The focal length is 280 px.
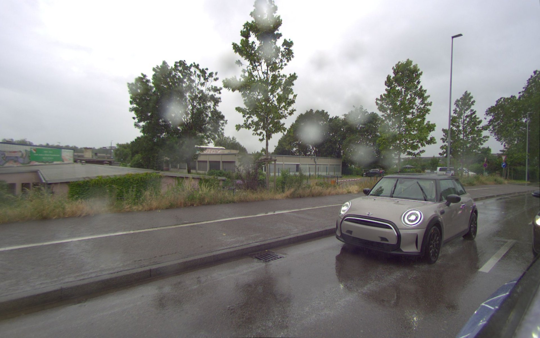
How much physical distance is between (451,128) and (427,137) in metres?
11.2

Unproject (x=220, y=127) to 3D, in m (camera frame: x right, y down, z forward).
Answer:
(-6.07, -4.87, 36.63)

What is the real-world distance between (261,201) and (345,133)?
60.6 metres

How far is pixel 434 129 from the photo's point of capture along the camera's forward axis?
19.6 meters

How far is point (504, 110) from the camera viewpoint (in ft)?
167

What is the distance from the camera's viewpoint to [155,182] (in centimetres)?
1923

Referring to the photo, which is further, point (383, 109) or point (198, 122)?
point (198, 122)

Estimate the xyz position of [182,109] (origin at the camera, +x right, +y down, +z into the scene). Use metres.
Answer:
(-11.42, -7.27, 37.81)

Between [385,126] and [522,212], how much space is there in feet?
35.4

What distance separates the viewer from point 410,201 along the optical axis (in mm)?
4971

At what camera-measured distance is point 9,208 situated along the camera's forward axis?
602 centimetres

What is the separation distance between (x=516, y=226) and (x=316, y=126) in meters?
65.3

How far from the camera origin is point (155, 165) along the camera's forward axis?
5656 centimetres

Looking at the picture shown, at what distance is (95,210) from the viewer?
22.9 ft

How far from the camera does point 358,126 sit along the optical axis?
6541cm

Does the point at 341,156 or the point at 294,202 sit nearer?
the point at 294,202

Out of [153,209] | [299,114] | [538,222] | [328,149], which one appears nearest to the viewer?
[538,222]

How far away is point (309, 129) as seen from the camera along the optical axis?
2904 inches

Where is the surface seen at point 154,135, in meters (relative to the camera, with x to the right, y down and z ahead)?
(-12.58, -3.32, 31.28)

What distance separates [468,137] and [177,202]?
30205mm

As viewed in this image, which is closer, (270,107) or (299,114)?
(270,107)

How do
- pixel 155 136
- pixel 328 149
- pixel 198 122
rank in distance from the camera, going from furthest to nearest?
pixel 328 149 → pixel 198 122 → pixel 155 136

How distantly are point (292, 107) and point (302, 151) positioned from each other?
215 feet
